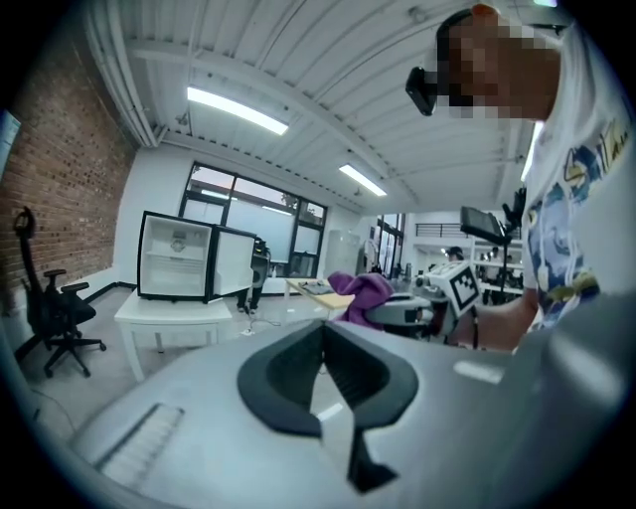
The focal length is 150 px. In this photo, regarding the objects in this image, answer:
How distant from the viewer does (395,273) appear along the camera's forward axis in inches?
170.13

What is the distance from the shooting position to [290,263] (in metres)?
3.408

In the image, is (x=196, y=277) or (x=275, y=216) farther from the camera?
(x=275, y=216)

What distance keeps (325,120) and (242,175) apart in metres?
2.024

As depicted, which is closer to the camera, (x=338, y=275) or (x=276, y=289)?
(x=338, y=275)

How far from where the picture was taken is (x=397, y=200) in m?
3.190

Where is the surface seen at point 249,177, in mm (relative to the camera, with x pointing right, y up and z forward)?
(-1349, 1437, 2660)

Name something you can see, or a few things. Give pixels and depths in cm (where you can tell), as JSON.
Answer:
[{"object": "cloth", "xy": [362, 291], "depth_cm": 21.0}, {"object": "fridge", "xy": [176, 256]}]

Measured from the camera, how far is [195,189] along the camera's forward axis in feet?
6.913

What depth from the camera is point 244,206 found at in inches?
106.15

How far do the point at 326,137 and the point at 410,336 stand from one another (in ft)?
7.233

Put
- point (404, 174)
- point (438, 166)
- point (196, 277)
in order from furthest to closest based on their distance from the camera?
point (404, 174) > point (438, 166) > point (196, 277)

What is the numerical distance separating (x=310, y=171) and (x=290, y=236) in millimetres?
1443

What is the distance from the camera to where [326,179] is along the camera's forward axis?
291.3 cm

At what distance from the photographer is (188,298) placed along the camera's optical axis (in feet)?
2.055

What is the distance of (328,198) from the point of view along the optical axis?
11.364ft

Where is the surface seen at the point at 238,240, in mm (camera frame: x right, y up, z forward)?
(-485, 62, 860)

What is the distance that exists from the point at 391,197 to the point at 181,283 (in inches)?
146.21
